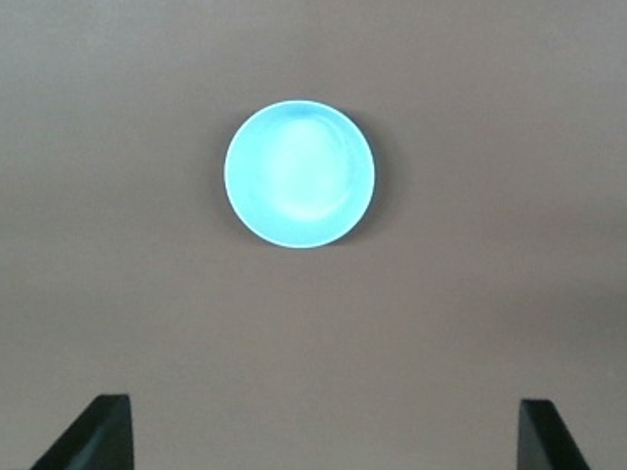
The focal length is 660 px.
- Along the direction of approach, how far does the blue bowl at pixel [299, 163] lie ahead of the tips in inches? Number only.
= 16.0
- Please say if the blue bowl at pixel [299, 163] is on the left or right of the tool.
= left
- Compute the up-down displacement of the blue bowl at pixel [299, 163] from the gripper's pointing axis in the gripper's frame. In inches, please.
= up 0.9
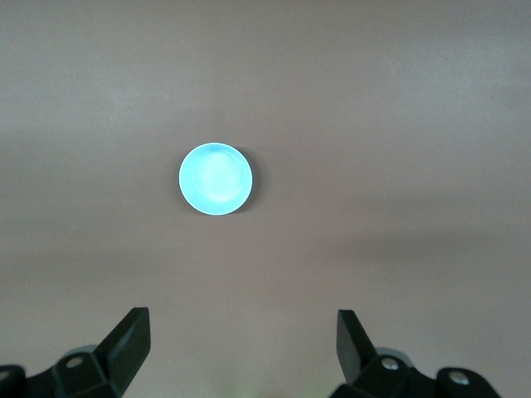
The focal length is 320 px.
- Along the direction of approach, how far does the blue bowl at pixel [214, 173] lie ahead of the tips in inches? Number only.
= 16.1
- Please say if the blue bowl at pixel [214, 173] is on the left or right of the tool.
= left
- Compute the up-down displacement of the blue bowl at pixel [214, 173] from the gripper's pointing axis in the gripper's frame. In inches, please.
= up 2.3
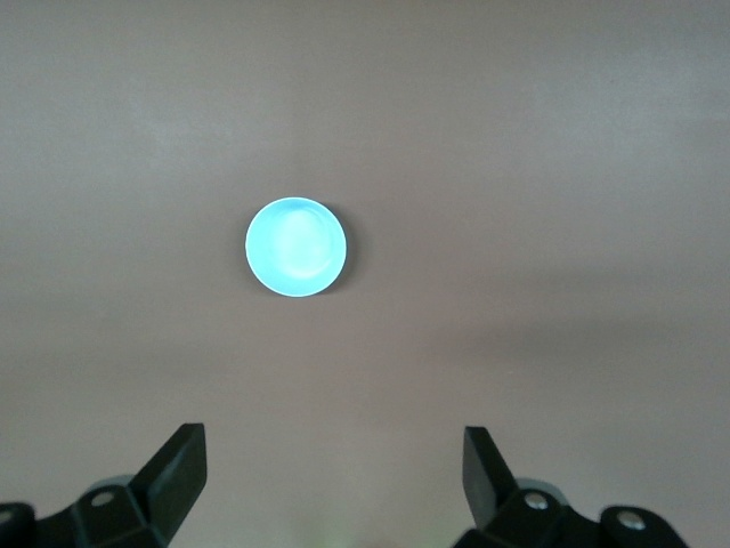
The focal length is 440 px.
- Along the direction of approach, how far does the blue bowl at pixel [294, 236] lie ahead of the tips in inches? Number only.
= 16.0
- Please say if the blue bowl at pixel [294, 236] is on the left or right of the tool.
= left
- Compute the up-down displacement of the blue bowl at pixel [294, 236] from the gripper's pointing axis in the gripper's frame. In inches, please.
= up 2.5
